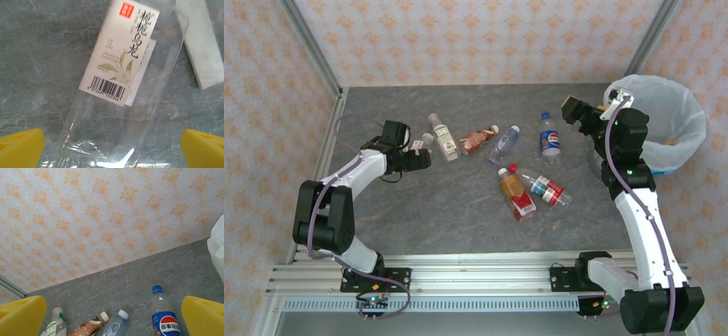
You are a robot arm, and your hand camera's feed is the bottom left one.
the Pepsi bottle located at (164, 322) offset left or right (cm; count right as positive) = +12.7
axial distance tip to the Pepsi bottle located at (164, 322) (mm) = 157
